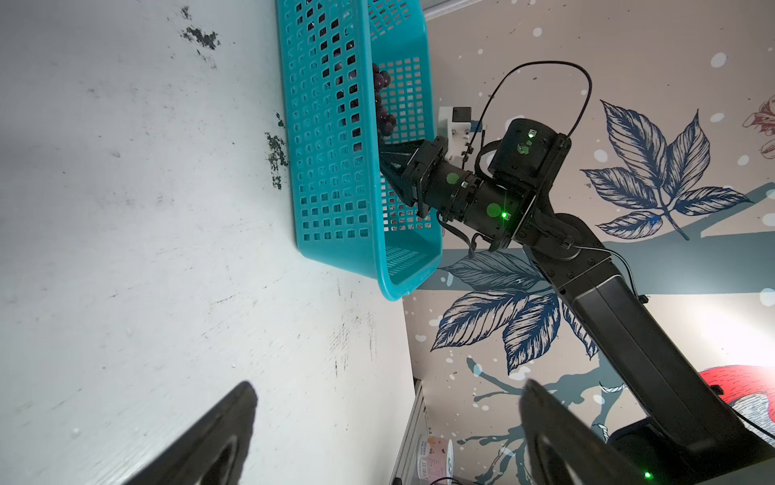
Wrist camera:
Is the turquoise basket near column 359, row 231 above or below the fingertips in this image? The turquoise basket near column 359, row 231 appears above the fingertips in the image.
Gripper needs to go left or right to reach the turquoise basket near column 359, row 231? Looks like left.
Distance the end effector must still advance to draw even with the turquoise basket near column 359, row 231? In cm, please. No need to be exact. About 13 centimeters.
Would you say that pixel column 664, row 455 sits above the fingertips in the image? No.
